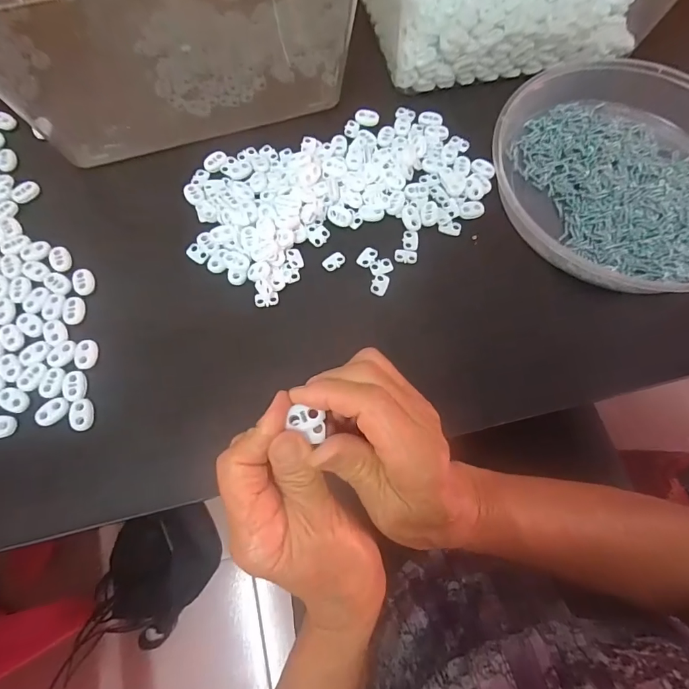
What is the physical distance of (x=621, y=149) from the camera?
1.256 ft

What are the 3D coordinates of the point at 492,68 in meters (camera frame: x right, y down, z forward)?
(0.144, -0.268, 0.407)

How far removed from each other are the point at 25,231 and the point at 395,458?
359mm

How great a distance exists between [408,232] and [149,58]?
0.290 m

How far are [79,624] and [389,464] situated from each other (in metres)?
0.952

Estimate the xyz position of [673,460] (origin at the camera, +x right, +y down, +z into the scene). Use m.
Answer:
(0.474, 0.167, 0.602)

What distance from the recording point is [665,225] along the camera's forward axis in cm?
35.0

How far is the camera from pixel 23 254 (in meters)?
0.338

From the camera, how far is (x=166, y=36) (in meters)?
0.391

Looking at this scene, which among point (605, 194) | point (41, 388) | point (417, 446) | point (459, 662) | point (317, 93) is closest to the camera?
point (417, 446)

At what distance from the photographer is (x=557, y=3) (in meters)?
0.386

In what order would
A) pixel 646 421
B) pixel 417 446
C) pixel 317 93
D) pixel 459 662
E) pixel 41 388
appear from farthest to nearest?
pixel 646 421, pixel 317 93, pixel 41 388, pixel 459 662, pixel 417 446

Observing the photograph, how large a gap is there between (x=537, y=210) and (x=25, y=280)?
43.1 cm

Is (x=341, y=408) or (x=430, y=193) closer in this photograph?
(x=341, y=408)

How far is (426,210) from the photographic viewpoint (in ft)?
1.174

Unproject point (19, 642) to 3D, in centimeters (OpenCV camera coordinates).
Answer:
(-55.2, 50.7, 71.0)

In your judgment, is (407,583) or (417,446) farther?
(407,583)

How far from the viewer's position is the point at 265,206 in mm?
349

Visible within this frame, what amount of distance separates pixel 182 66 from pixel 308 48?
0.120 meters

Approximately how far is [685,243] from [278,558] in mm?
393

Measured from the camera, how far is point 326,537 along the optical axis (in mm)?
200

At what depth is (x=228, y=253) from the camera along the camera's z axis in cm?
33.8
